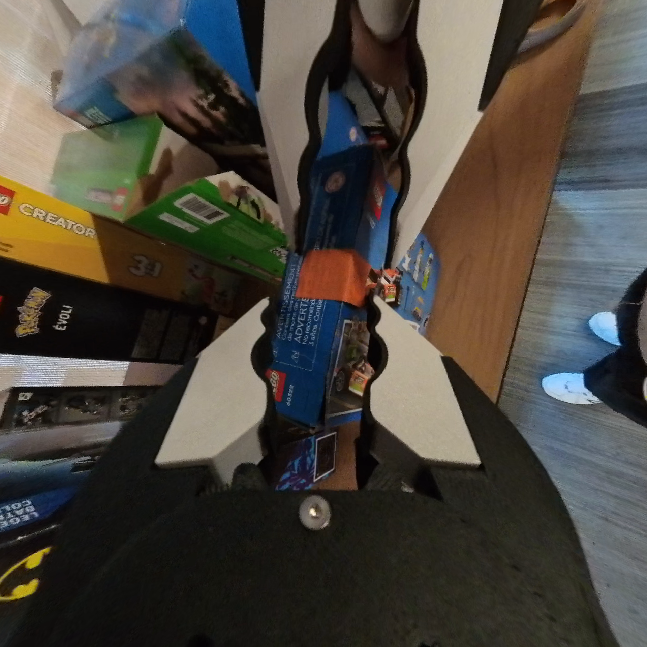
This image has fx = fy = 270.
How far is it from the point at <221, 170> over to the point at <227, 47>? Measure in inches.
4.3 in.

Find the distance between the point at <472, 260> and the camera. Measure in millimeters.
251 mm.

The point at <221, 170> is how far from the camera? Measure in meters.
0.259 m.

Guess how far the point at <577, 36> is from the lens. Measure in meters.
0.236 m.

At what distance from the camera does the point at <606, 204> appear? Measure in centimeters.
110.9 cm.

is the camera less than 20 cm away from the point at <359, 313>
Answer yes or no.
Yes.

